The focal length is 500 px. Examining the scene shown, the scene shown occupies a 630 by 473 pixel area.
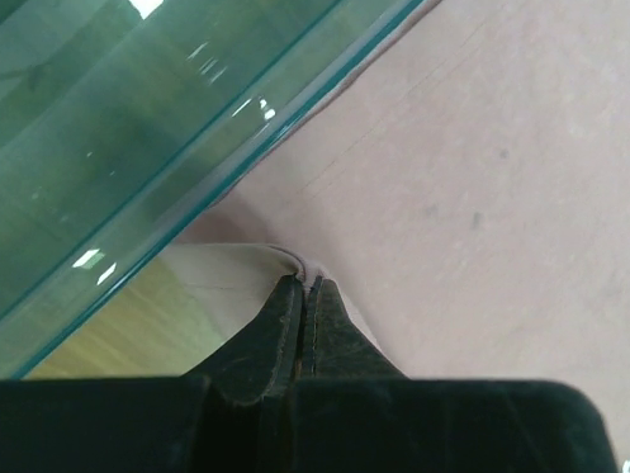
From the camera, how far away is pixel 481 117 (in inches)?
8.39

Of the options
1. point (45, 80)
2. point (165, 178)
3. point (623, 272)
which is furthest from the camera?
point (623, 272)

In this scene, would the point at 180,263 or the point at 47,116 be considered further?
the point at 180,263

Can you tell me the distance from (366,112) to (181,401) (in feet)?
0.587

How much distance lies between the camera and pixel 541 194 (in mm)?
232

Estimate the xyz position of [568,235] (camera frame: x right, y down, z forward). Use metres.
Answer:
(0.126, -0.001, 0.242)

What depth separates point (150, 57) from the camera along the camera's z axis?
174mm

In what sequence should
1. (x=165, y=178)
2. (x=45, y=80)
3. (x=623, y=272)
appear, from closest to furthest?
(x=45, y=80) < (x=165, y=178) < (x=623, y=272)

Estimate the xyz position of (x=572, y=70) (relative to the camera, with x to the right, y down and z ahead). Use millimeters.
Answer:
(115, -74, 217)

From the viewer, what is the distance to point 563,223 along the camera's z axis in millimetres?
239

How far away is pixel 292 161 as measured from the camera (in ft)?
0.650

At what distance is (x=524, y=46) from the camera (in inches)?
8.19

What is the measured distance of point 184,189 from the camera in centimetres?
19.2

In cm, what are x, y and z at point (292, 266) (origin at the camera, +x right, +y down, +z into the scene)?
(-0.9, 1.2, 20.0)

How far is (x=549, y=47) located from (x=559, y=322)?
13.8cm

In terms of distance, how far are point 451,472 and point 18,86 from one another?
0.609 feet

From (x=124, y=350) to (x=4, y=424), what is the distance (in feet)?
0.608

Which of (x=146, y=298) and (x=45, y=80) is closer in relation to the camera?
(x=45, y=80)

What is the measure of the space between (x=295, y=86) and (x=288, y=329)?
11.7cm

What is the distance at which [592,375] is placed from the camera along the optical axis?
27.3cm

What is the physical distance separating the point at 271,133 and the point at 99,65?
64 millimetres

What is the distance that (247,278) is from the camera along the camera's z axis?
0.202 meters
